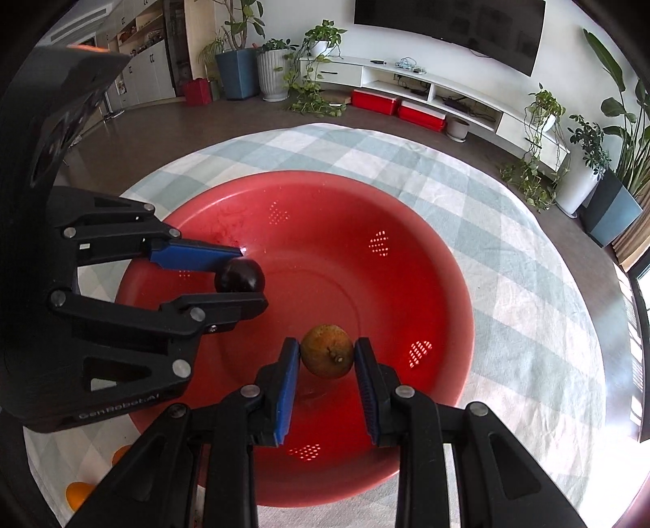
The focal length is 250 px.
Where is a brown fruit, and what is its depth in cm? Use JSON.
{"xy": [326, 347], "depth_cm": 11.4}
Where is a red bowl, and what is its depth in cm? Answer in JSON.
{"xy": [344, 255], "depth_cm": 18.5}
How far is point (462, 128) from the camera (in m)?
1.331
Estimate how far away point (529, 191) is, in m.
1.094
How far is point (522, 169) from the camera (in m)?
1.148
